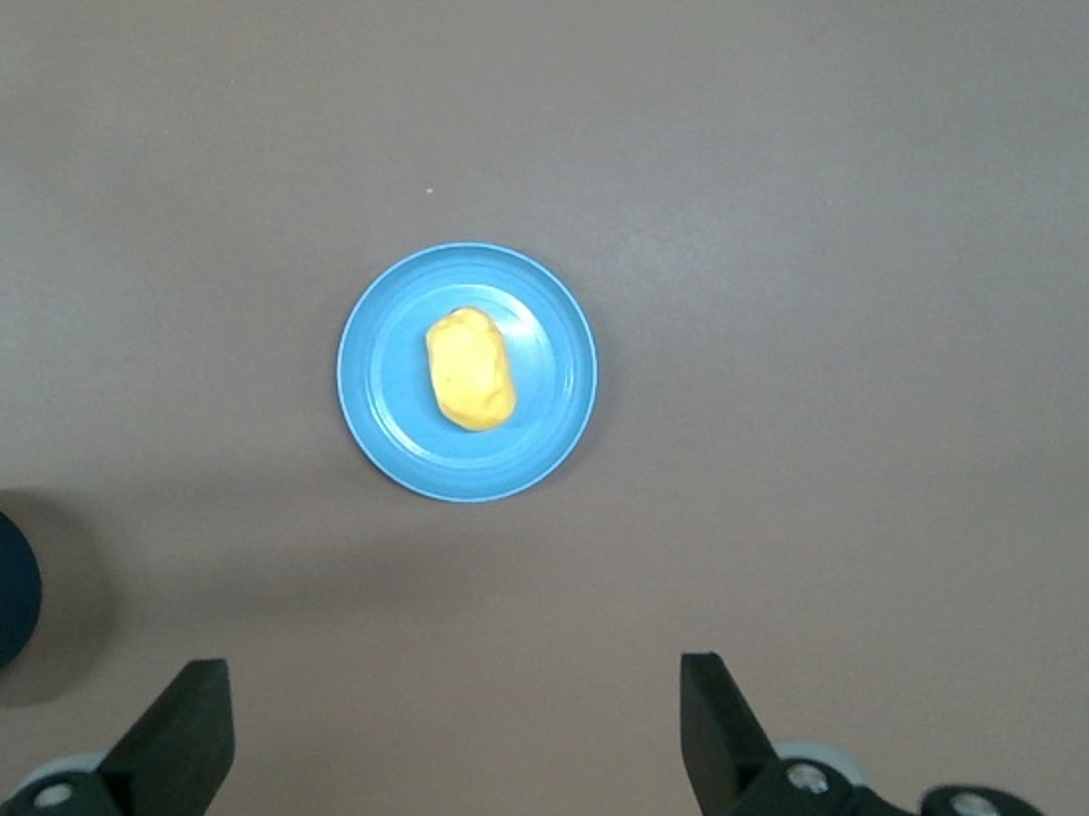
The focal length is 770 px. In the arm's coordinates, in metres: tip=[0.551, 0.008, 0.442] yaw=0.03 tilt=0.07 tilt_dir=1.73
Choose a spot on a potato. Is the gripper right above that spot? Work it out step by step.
Potato: at (467, 368)
Spot straight below the gripper: (493, 439)
Gap right in the image ≈ -0.017 m
Gap up in the image ≈ 0.057 m
Image right, in the arm's axes = (cos(yaw), sin(yaw)) = (cos(0.03), sin(0.03)) = (1.000, 0.030)
Image up, in the arm's axes = (-sin(yaw), cos(yaw)) = (-0.030, 1.000)
Move = gap right * image right + gap up * image up = -0.017 * (1.000, 0.030) + 0.057 * (-0.030, 1.000) = (-0.019, 0.056) m
Goal = tip + move = (0.551, 0.008) + (-0.019, 0.056) = (0.532, 0.064) m
Distance to move = sqrt((-0.019)^2 + 0.056^2) = 0.059 m
Lined up (within 0.02 m)? 0.059 >= 0.02, so no
